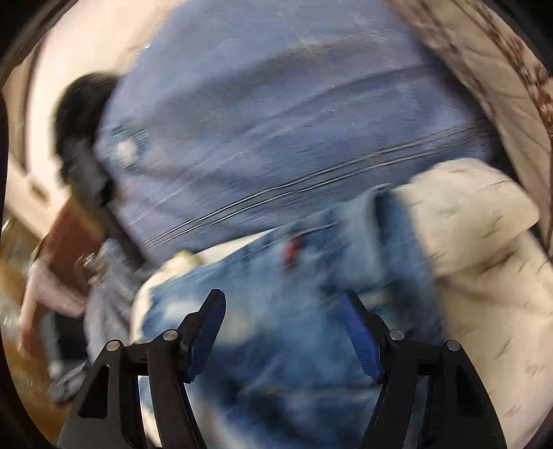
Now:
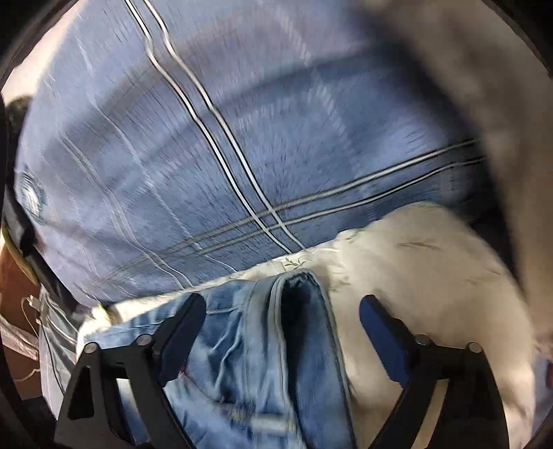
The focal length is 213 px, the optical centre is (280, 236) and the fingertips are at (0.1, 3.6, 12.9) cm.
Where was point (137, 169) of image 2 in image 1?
[274, 119]
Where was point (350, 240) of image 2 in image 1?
[420, 178]
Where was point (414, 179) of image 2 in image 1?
[459, 142]
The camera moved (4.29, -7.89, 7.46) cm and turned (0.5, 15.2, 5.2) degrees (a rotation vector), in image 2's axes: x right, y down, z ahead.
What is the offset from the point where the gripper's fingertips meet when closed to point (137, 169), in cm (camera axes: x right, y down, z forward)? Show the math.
In image 1: (274, 119)
Lens distortion: too large to triangulate
Depth by eye ≈ 14.4 cm
Right of the camera ≈ -12.1 cm
Down from the camera ≈ -5.7 cm
From the fingertips = (right, down, depth) − fingertips = (-12.1, -5.7, 14.4) − (0.1, 3.6, 12.9) = (-12.2, -9.3, 1.5) cm
Between the fingers? no
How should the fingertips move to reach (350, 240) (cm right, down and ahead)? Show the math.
In image 1: (420, 178)
Lens distortion: too large to triangulate
Depth by eye ≈ 15.9 cm
Right of the camera ≈ 5.4 cm
Down from the camera ≈ 0.3 cm
From the fingertips = (right, down, depth) − fingertips = (5.4, 0.3, 15.9) − (0.1, 3.6, 12.9) = (5.3, -3.3, 3.0) cm
Between the fingers? no
